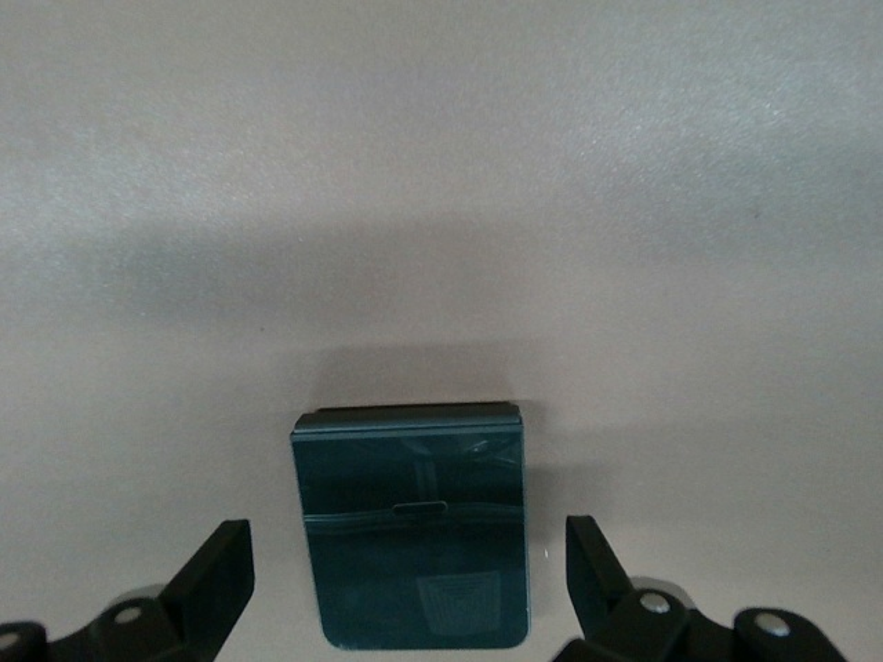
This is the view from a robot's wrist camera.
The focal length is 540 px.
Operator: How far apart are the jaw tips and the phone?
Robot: 0.1 in.
